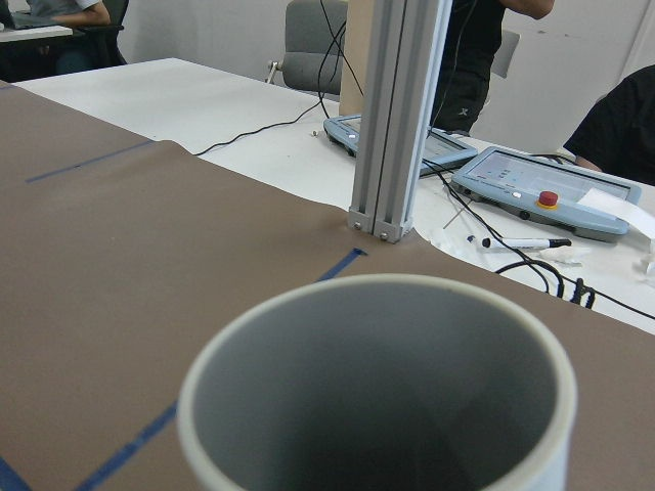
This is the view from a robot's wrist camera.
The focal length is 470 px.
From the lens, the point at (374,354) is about 131 millimetres away.
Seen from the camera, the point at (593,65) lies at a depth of 1952 millimetres.
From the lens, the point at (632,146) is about 1144 millimetres away.
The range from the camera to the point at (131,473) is 286 millimetres.
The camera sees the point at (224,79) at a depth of 1437 millimetres.
